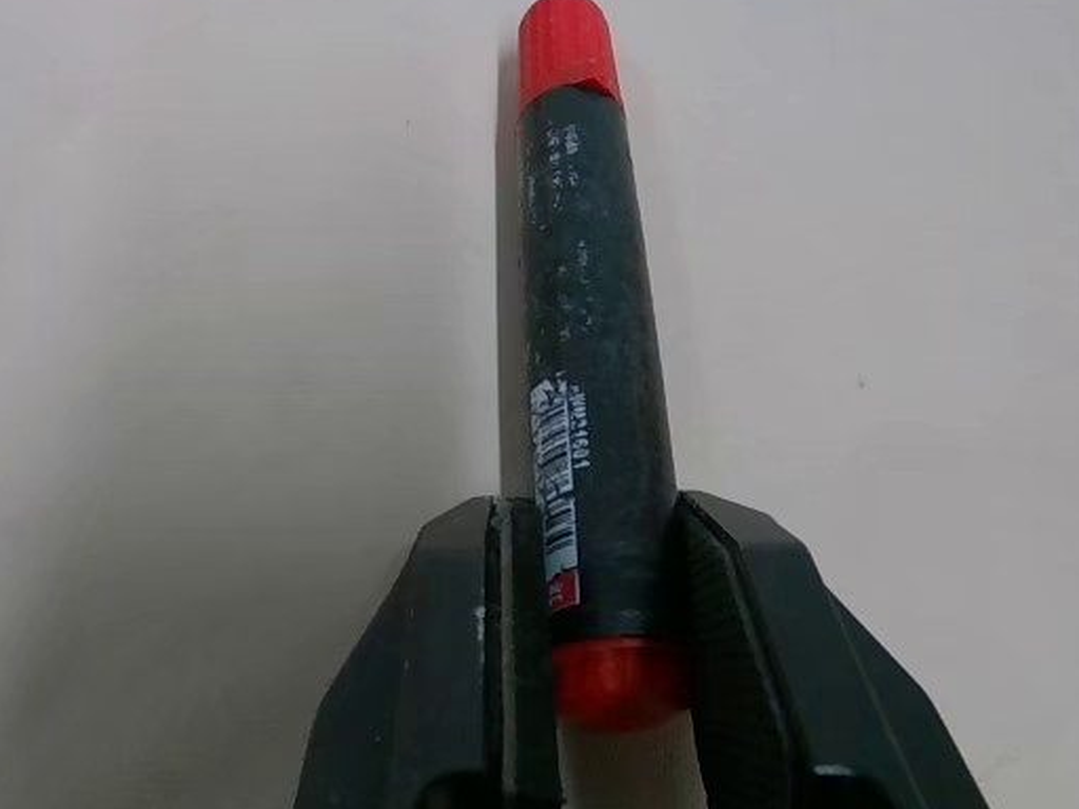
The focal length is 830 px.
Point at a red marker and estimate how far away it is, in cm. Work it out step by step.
Position in the image: (593, 357)
Edge pixels: (523, 369), (657, 354)
Span in pixels = √((657 − 523)² + (369 − 354)²) = 135 px
Physical span ≈ 1.6 cm
Distance = focal length × physical span / span in pixels = 830 × 1.6 / 135 = 9.8 cm
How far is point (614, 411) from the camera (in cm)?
9.3
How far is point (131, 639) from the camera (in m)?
0.091
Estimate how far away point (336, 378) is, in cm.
11.0
